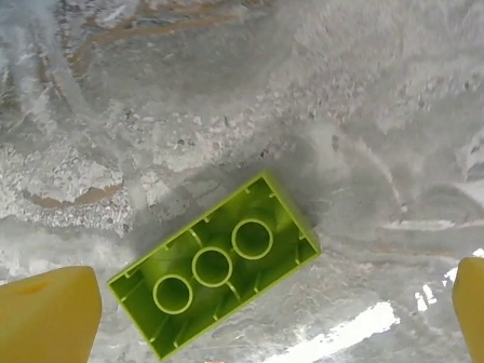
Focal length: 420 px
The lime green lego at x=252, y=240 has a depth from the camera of 6 in.
